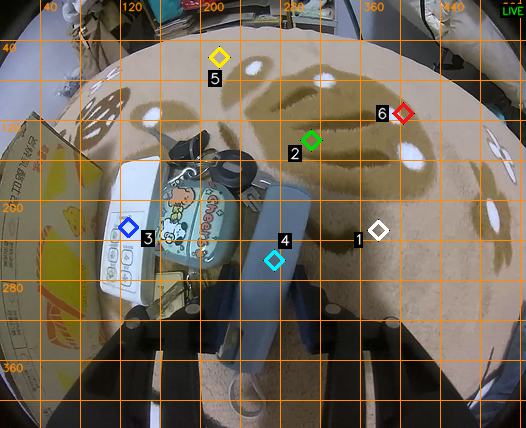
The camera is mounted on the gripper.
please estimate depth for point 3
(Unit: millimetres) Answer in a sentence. Along the camera's viewing axis, point 3 is 121 mm out.
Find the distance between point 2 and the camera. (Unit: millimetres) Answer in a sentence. Point 2 has a depth from the camera of 140 mm.
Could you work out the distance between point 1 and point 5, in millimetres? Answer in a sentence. A string stretched from point 1 to point 5 would measure 263 mm.
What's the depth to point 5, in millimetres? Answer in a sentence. From where the picture was taken, point 5 is about 195 mm away.
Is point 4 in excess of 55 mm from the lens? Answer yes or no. yes
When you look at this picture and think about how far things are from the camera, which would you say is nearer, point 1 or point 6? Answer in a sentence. Between point 6 and point 1, the nearer to the camera turns out to be point 1.
